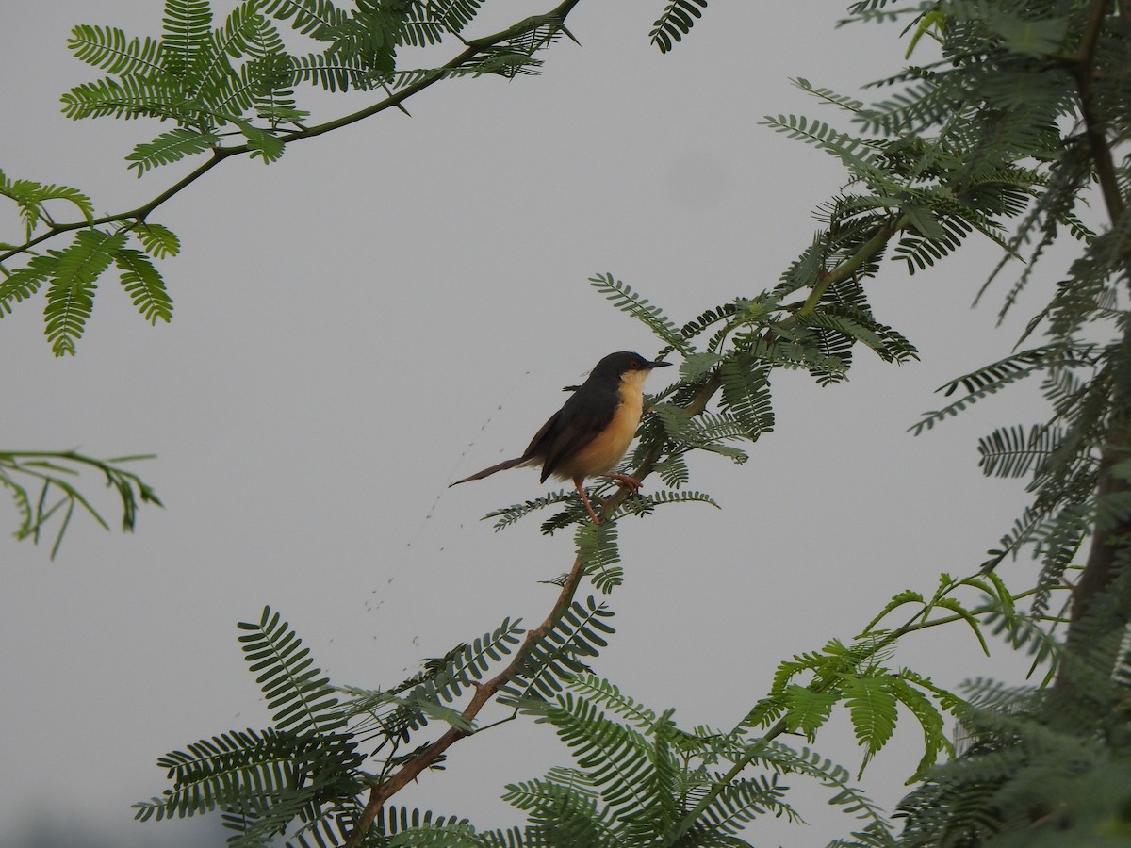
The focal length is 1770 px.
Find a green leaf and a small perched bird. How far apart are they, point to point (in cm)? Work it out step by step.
Green leaf: at (77, 285), depth ≈ 64.3 cm
Small perched bird: at (589, 428), depth ≈ 94.7 cm
Difference in the image plane ≈ 19.7 cm
Depth difference = 94.7 - 64.3 = 30.4 cm
Distance = √(difference in the image plane² + depth difference²) = √(19.7² + 30.4²) = 36.2 cm
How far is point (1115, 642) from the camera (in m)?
0.50
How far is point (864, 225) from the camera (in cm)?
68.2
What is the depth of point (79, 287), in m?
0.64
